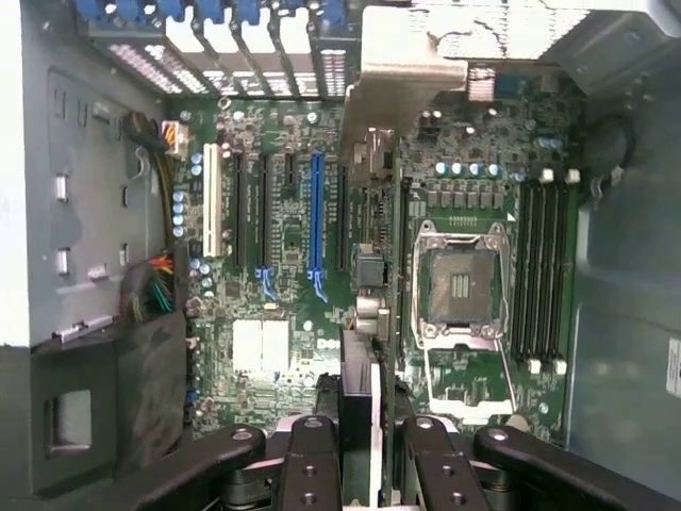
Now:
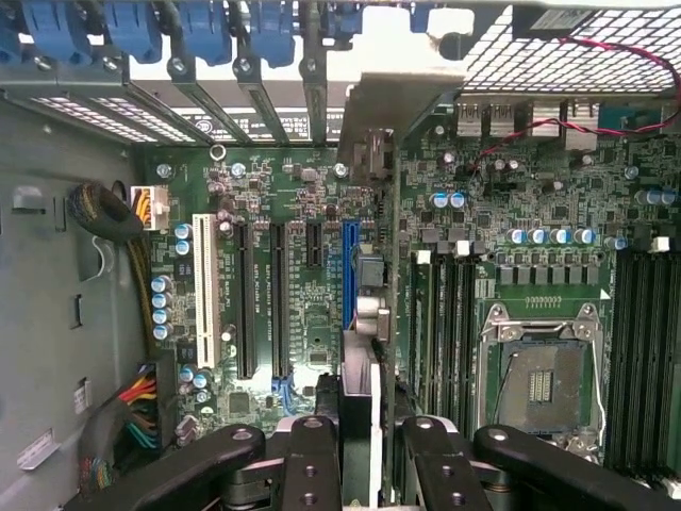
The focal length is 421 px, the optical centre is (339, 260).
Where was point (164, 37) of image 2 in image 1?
[188, 7]
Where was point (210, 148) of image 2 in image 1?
[219, 100]
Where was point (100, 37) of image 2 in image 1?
[153, 7]
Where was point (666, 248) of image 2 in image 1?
[551, 178]
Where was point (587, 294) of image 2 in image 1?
[497, 216]
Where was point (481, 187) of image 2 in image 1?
[415, 132]
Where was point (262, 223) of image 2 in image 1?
[254, 155]
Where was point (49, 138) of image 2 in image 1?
[115, 78]
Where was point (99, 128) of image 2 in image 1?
[146, 78]
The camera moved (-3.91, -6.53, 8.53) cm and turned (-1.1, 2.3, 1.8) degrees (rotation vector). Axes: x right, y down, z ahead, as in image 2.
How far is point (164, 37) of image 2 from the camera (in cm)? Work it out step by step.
Same point in image 1: (188, 7)
Lens distortion: small
Corrected for the turn = (188, 7) rotated by (1.1, -2.3, -1.8) degrees = (158, -3)
Shift in y = -3 - 37 = -40 px
Pixels from centre = -3 - 260 = -263 px
Depth = (focal length * move down - pixels from centre * move ahead) / shift = (421 * (-6.53) - (-263) * 8.53) / (-40) = (-2749.13 - (-2243.39)) / (-40) = -505.74 / (-40) = 12.6 cm
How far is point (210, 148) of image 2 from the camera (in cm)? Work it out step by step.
Same point in image 1: (219, 100)
Lens distortion: small
Corrected for the turn = (219, 100) rotated by (1.1, -2.3, -1.8) degrees = (194, 93)
Shift in y = 93 - 148 = -55 px
Pixels from centre = 93 - 260 = -167 px
Depth = (focal length * move down - pixels from centre * move ahead) / shift = (421 * (-6.53) - (-167) * 8.53) / (-55) = (-2749.13 - (-1424.51)) / (-55) = -1324.62 / (-55) = 24.1 cm
